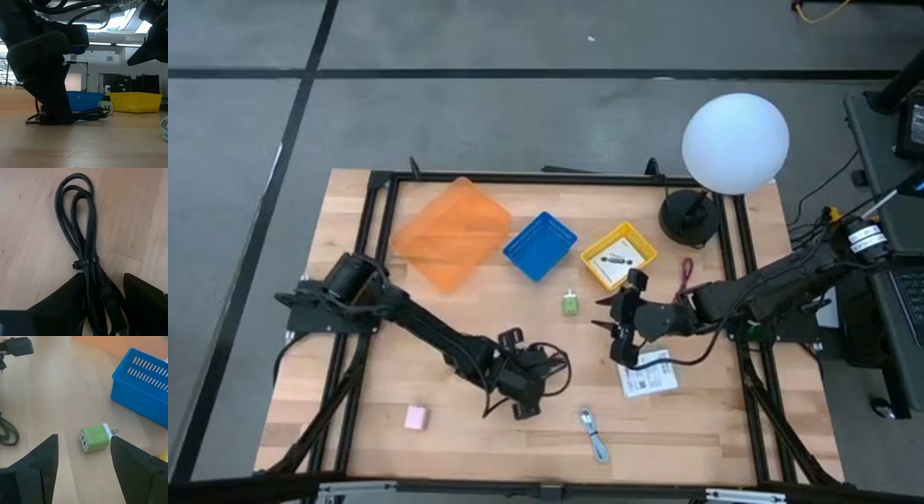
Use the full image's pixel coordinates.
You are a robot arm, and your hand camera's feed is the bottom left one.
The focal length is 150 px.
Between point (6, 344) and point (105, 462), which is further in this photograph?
point (105, 462)

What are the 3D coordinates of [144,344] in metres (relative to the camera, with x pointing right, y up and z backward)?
(0.130, 0.163, -0.338)

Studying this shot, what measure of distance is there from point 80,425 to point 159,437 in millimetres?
140

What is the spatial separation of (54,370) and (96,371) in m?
0.092

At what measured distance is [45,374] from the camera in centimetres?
30.4

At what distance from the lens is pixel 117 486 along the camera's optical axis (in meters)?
0.214

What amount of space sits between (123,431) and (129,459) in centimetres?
19.1

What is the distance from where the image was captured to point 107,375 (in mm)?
337

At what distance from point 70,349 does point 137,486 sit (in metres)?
0.356

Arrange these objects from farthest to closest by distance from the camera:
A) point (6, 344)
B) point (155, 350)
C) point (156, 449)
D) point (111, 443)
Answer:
point (155, 350) → point (156, 449) → point (6, 344) → point (111, 443)

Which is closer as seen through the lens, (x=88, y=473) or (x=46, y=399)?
(x=88, y=473)

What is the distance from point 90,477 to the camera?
8.36 inches

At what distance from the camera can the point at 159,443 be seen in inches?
10.50

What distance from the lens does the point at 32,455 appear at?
0.072 meters

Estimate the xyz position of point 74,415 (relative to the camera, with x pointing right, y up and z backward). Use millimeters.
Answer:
(-17, 8, -263)

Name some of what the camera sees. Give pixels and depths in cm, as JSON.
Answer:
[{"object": "small green charger plug", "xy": [95, 438], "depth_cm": 21.2}]

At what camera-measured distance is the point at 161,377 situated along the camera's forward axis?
1.049 feet

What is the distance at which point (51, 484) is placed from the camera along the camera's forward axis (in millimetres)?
84
